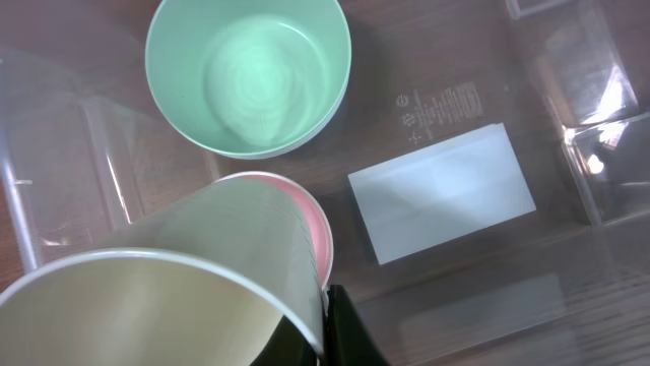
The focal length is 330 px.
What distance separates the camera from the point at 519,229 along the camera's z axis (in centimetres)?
24.3

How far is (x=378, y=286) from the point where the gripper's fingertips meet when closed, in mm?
160

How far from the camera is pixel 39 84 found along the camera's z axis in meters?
0.266

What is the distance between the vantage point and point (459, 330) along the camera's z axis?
0.240 meters

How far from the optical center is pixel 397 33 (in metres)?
0.256

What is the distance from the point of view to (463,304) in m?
0.241

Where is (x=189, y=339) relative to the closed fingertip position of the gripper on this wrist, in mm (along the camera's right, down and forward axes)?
(-49, 23, 24)

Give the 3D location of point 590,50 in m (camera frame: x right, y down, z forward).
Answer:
(0.202, -0.102, 0.249)

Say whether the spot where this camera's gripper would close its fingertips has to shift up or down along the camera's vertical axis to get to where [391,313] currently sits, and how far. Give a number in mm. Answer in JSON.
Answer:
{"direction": "down", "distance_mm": 62}

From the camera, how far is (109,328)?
3.89 inches

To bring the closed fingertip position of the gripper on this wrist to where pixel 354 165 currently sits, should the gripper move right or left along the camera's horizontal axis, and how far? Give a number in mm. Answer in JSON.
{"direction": "right", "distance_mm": 23}

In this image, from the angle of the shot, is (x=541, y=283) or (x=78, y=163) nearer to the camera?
(x=541, y=283)

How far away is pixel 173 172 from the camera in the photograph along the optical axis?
257mm

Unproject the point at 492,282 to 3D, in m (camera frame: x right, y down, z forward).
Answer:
(0.122, 0.072, 0.241)

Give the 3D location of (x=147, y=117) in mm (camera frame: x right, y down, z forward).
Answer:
(-142, -53, 260)

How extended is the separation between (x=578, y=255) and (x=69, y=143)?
401 millimetres

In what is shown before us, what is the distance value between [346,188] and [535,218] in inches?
5.59

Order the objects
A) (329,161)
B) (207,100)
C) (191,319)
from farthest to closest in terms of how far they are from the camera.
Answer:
(329,161)
(207,100)
(191,319)

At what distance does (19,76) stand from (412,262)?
0.347 m

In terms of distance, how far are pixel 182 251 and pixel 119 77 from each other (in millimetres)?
263

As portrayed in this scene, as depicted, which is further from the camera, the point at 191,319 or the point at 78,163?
the point at 78,163

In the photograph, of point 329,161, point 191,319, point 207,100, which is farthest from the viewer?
point 329,161

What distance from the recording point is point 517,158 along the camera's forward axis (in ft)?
0.808

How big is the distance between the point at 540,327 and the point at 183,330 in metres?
0.246

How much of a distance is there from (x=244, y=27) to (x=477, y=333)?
27.8 centimetres

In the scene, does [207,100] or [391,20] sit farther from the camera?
[391,20]

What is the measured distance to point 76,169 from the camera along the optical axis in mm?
260
